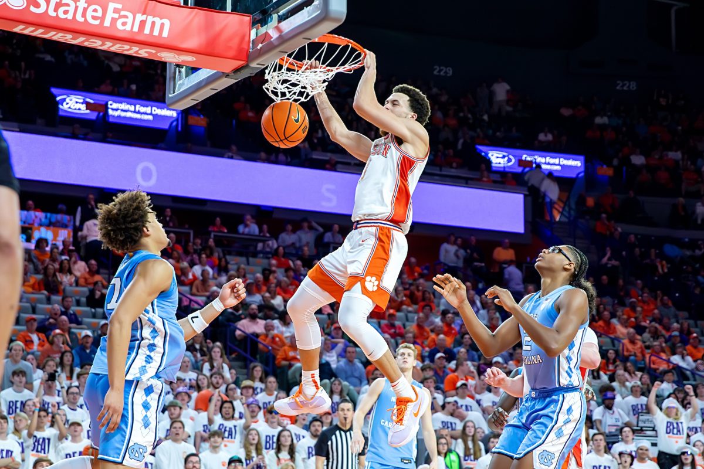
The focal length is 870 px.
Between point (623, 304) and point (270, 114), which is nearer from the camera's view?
point (270, 114)

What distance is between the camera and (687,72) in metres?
27.5

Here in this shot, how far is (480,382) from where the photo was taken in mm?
12711

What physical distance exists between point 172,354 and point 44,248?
1081 cm

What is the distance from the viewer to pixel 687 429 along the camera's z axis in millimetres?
12430

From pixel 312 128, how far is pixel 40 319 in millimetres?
9759

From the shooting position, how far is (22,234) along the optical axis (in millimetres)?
17031

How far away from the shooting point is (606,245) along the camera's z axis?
21.4 m

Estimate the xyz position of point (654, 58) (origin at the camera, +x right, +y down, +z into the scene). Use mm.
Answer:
(9611, -5602, 27609)

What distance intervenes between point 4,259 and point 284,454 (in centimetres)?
878

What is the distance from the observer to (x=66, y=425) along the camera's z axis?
9.61m

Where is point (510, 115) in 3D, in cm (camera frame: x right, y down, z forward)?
(468, -352, 2564)

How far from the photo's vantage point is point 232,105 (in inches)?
822

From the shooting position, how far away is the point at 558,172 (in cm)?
2427

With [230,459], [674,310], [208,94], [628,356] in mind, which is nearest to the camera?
[208,94]

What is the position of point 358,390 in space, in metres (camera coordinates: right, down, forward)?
(0.09, 2.22, 12.39)

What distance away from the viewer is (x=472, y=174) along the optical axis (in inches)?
854

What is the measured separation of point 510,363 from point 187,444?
20.9 ft

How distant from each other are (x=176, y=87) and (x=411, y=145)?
2.29 metres

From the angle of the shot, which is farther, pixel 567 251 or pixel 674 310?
pixel 674 310

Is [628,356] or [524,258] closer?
[628,356]

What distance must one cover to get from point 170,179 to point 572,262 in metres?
13.8

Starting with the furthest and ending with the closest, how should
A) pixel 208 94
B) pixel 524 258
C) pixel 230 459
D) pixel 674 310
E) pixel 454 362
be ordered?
pixel 524 258 → pixel 674 310 → pixel 454 362 → pixel 230 459 → pixel 208 94
